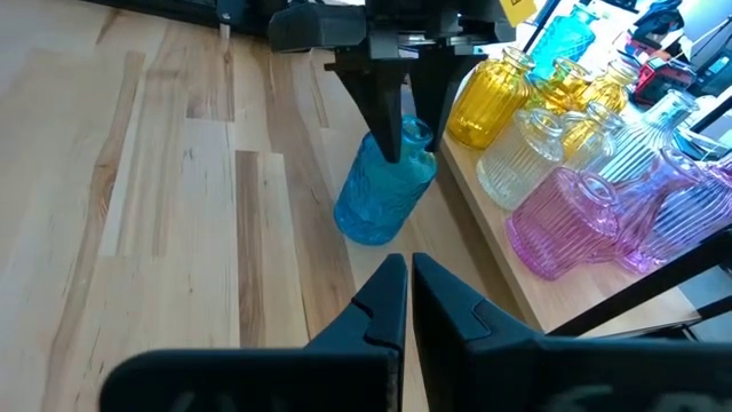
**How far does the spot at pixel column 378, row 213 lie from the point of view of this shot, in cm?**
29.2

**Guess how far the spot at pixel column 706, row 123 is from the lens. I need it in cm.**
293.3

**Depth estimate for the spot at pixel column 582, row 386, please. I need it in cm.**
3.5

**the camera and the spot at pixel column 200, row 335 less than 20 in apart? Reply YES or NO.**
YES

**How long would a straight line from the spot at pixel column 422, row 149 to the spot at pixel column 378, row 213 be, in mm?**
61

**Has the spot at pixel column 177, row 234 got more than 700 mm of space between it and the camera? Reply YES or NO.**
NO

